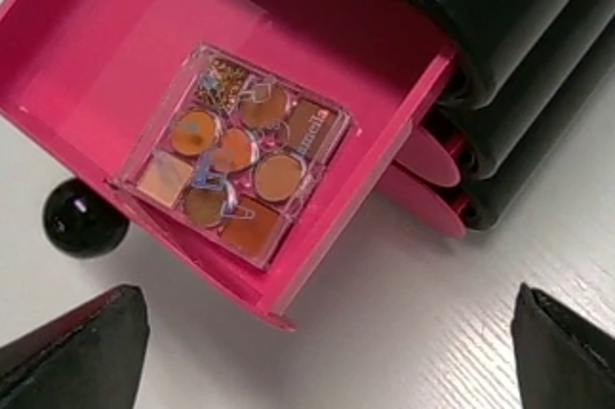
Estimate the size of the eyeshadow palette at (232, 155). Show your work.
True size ≈ 6.6 cm
Edges: (191, 227), (277, 77)
Size in the image = √((277 - 191)² + (227 - 77)²) = 173 px
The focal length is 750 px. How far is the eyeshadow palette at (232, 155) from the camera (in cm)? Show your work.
Depth = focal length · true size / size in the image = 750 · 6.6 / 173 = 28.6 cm
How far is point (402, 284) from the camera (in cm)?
38.2
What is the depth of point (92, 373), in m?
0.119
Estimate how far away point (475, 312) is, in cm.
37.0
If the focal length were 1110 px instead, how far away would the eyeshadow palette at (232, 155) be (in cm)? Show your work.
Depth = focal length · true size / size in the image = 1110 · 6.6 / 173 = 42.3 cm
